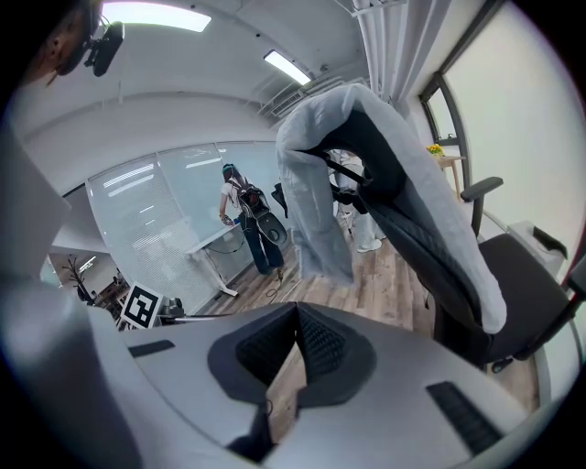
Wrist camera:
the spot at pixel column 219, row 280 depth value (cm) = 175.3
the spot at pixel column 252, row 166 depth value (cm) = 284.0
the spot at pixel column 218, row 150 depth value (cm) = 219.9
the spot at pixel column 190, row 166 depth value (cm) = 180.7
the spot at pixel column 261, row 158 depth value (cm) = 308.5
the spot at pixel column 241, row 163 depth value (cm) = 261.4
